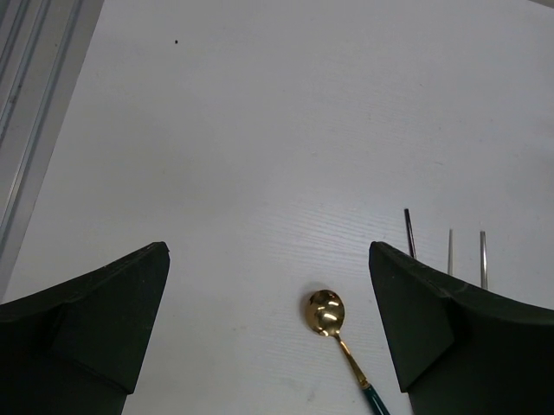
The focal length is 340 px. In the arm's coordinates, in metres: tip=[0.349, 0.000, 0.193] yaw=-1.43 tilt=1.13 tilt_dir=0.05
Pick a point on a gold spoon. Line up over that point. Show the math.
Gold spoon: at (325, 307)
Spot straight below the gripper: (238, 273)
Gap right in the image: about 0.077 m
Gap up in the image: about -0.032 m
Image right, in the arm's axes = (cos(yaw), sin(yaw)) = (cos(-1.43), sin(-1.43)) = (0.140, -0.990)
Image up, in the arm's axes = (-sin(yaw), cos(yaw)) = (0.990, 0.140)
Move = gap right * image right + gap up * image up = 0.077 * (0.140, -0.990) + (-0.032) * (0.990, 0.140) = (-0.021, -0.081) m
Target = tip + move = (0.349, 0.000) + (-0.021, -0.081) = (0.328, -0.081) m
Length of the move = sqrt((-0.021)^2 + (-0.081)^2) = 0.084 m
Lined up before the move (within 0.02 m)? 0.084 >= 0.02, so no
